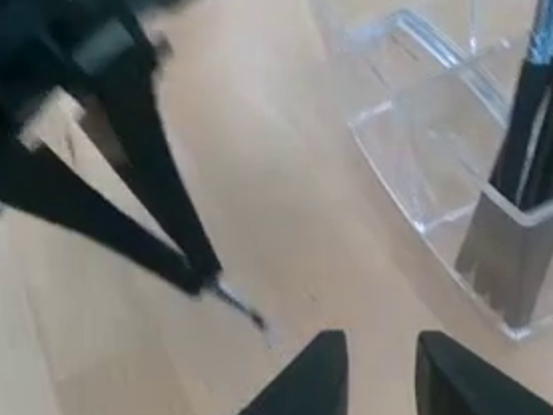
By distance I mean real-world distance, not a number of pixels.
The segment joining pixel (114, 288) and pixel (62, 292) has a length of 0.025 meters.
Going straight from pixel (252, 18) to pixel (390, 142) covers 0.122 meters.
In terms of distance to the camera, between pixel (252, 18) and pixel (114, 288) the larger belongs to pixel (252, 18).
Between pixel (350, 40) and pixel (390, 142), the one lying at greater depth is pixel (350, 40).
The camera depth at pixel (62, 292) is 0.285 meters.
